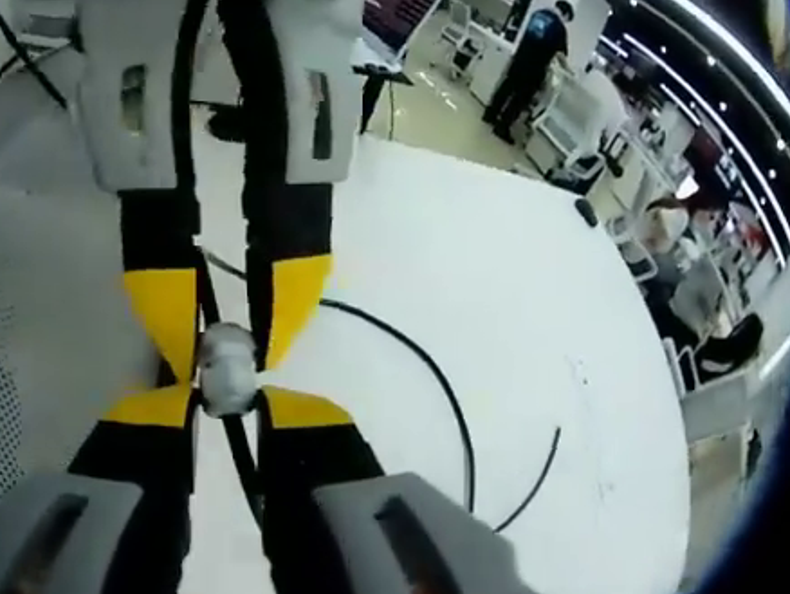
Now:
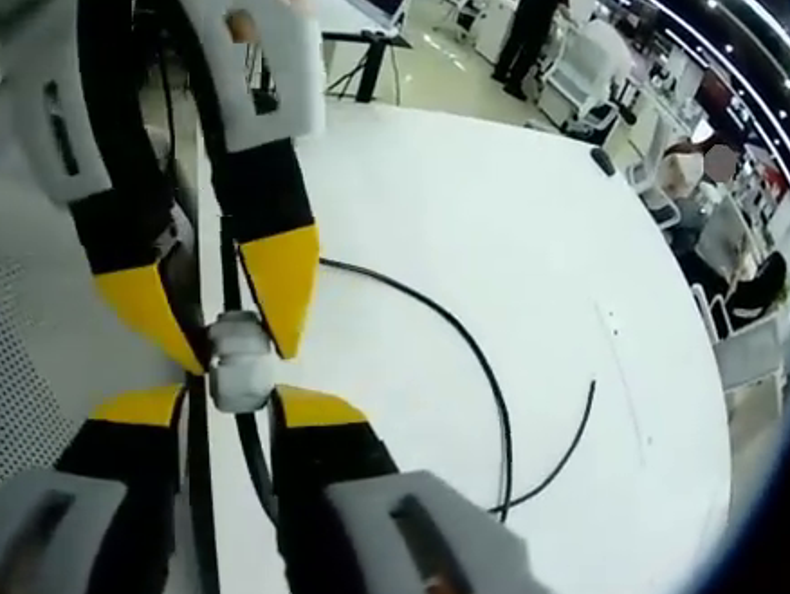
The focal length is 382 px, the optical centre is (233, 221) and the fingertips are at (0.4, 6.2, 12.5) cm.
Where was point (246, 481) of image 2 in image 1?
[232, 482]
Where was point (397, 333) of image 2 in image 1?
[368, 363]
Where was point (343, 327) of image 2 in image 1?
[316, 354]
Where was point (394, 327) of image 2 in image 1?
[365, 357]
